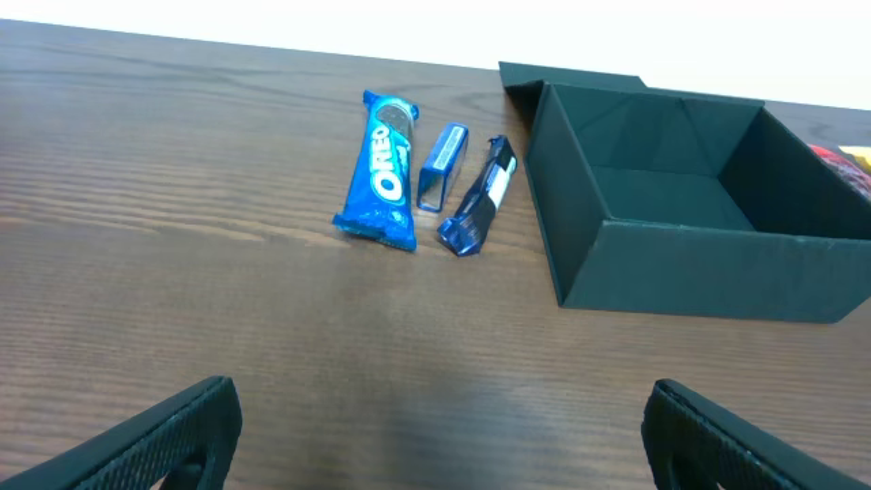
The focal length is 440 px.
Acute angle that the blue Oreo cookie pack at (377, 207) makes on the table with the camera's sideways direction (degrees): 89
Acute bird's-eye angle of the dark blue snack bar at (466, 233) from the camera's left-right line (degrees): 67
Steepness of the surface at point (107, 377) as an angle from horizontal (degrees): 0
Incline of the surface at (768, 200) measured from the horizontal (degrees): 88
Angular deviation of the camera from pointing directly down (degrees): 46
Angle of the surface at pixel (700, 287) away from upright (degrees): 3
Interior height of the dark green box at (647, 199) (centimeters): 8
